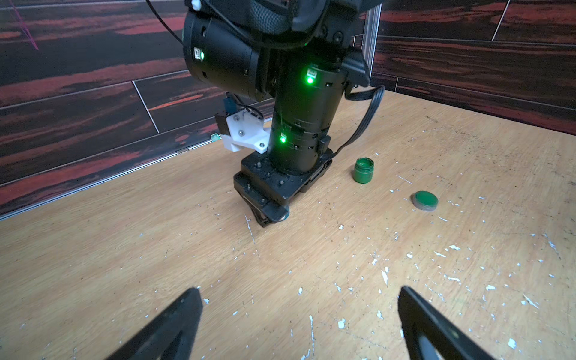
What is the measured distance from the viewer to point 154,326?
0.07m

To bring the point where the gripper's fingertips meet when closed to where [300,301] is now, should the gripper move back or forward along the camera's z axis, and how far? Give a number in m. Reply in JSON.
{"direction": "forward", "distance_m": 0.130}

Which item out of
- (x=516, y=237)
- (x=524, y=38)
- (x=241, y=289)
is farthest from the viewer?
(x=524, y=38)

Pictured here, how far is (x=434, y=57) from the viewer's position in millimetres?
621

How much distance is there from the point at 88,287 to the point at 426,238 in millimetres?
440

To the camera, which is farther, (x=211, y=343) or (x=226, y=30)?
(x=211, y=343)

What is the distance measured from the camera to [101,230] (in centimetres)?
31.9

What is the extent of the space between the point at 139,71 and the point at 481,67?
0.83 m

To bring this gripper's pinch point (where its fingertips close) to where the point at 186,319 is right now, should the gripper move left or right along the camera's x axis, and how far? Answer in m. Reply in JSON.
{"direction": "left", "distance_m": 0.046}

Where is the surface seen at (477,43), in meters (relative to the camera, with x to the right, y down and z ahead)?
(0.485, -0.347, 0.536)

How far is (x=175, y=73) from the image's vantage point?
435mm

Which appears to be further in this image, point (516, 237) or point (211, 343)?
point (516, 237)

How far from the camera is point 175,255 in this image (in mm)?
278

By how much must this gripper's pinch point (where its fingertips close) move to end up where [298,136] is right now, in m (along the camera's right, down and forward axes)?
(0.003, -0.092, 0.102)

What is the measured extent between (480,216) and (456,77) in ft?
1.64

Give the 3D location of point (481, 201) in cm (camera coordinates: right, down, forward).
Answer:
(29.1, 2.8, 31.6)

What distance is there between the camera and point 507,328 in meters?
0.20

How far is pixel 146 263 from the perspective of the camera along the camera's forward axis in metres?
0.27

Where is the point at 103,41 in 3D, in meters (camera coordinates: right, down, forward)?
(-0.334, -0.229, 0.351)

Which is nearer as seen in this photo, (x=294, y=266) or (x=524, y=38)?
(x=294, y=266)

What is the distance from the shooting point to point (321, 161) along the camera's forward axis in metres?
0.26

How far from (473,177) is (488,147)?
4.95 inches

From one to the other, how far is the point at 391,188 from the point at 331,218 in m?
0.12

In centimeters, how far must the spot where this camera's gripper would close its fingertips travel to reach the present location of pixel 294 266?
16.7

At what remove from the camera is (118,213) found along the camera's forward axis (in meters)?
0.34

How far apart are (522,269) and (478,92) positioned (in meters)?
0.54

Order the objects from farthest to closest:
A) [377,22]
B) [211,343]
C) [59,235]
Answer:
[377,22], [59,235], [211,343]
